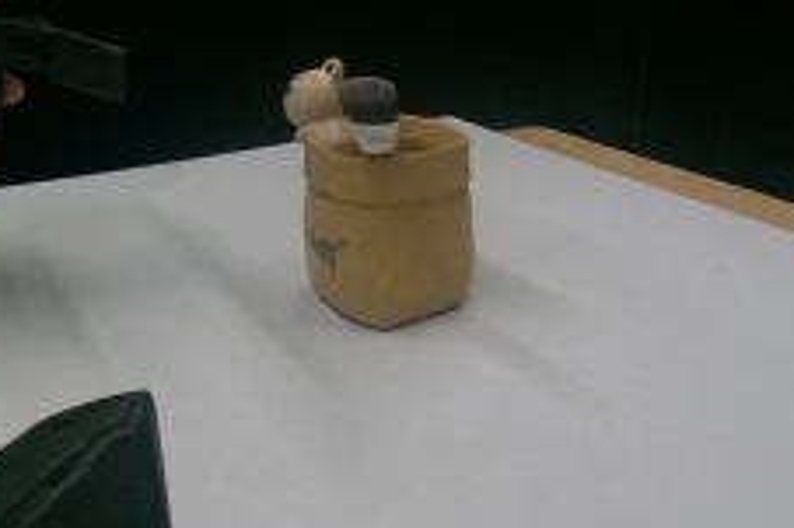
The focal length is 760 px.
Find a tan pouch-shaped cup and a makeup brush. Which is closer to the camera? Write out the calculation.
Tan pouch-shaped cup: pixel (390, 211), depth ≈ 31.4 cm
Makeup brush: pixel (369, 92), depth ≈ 26.9 cm
Comparison: 26.9 < 31.4
Closer to the camera: makeup brush
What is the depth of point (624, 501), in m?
0.240
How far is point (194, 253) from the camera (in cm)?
41.8
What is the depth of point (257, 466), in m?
0.254
